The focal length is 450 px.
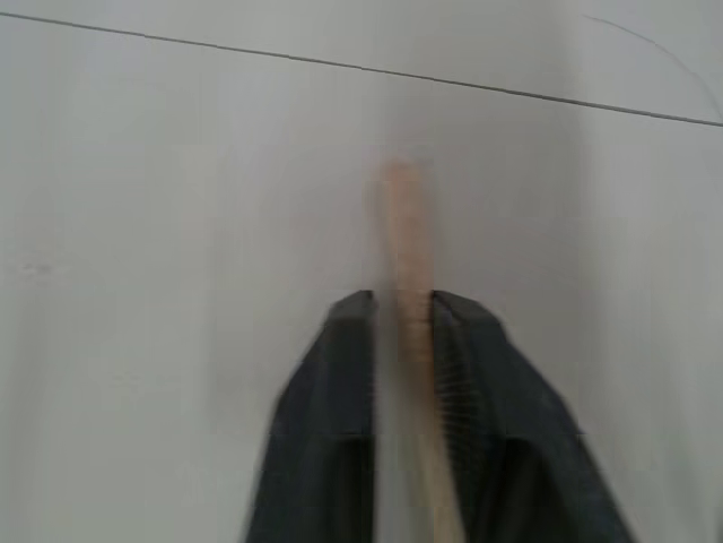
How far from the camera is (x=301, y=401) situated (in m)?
0.067

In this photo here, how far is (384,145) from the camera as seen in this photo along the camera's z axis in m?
0.114

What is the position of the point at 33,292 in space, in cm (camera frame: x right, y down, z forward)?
(-7.4, 0.4, 10.1)

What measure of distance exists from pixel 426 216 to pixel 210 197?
5.3cm

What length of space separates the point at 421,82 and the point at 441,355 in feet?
0.252

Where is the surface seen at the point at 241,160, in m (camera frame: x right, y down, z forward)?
(-0.029, -0.029, 0.111)

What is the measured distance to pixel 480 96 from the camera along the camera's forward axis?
0.120 m

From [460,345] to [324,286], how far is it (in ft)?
0.129

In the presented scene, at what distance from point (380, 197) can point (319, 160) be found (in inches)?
0.71

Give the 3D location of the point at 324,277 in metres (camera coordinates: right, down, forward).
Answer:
(-0.008, 0.000, 0.104)

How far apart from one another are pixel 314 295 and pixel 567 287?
2.38 inches

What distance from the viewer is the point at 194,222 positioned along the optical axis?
0.107 m

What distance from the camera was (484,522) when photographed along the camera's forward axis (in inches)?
2.62

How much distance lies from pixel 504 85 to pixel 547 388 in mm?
90

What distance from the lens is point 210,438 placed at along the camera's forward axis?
0.311ft

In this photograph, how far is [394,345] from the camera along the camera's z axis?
10.2cm

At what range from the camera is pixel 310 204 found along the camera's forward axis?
10.9 cm

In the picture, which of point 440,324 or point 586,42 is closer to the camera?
point 440,324

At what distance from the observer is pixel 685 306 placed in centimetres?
10.9

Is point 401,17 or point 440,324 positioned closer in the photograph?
point 440,324
